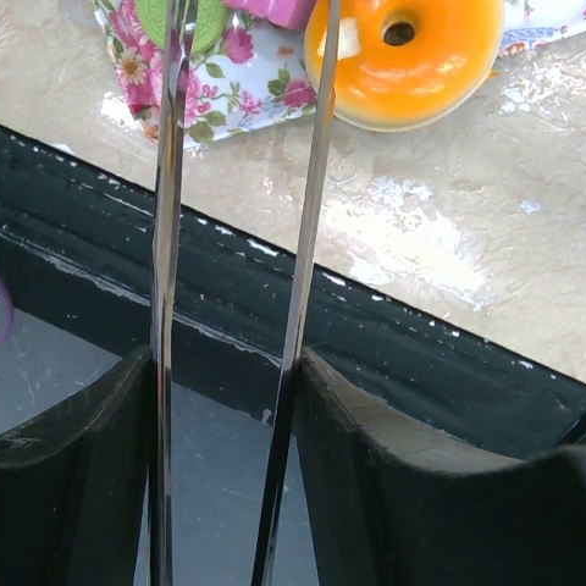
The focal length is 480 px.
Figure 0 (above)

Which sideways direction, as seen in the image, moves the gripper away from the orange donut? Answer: left
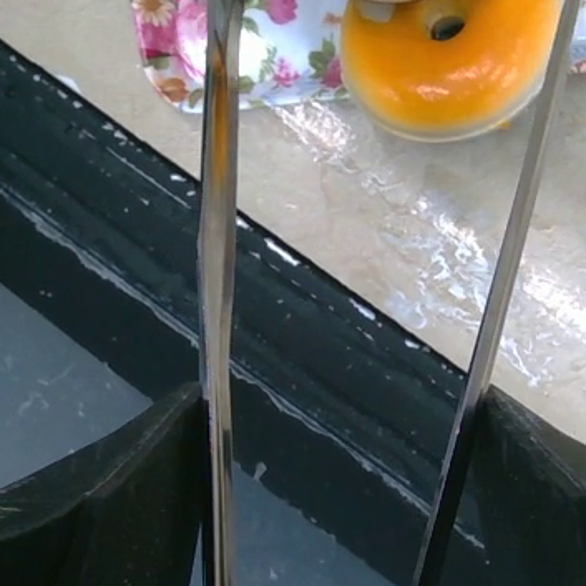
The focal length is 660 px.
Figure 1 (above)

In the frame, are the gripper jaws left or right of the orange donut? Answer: left
